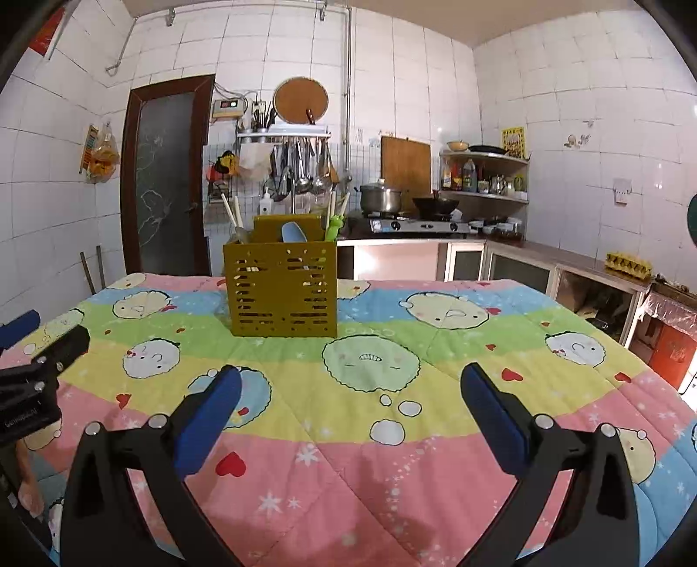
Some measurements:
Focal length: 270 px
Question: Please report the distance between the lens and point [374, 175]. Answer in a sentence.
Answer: It's about 5.9 feet away.

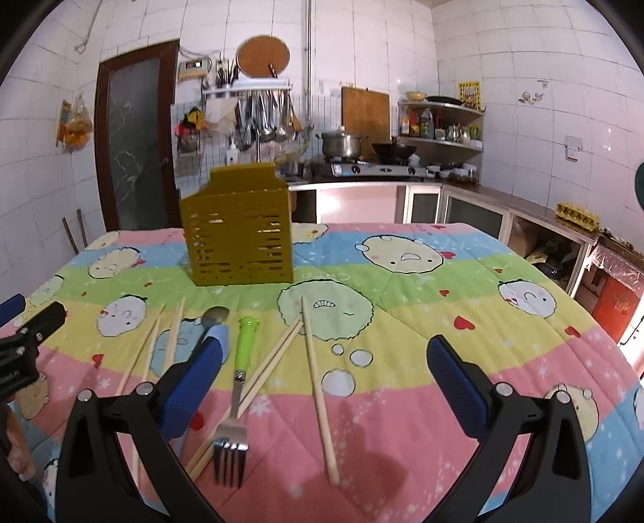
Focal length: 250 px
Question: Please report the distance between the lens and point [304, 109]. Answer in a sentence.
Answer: It's about 4.9 feet away.

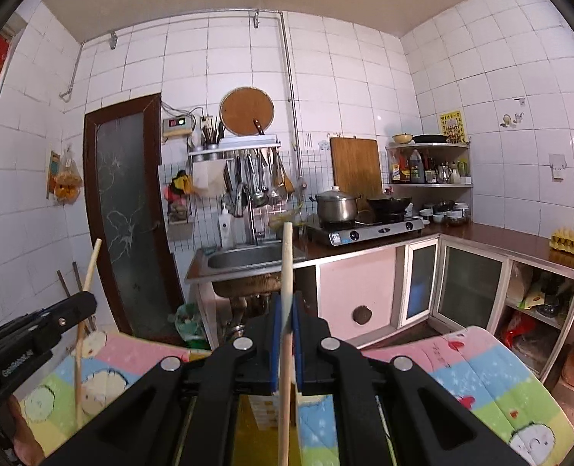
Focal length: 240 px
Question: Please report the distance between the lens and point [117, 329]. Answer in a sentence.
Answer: It's about 4.6 feet away.

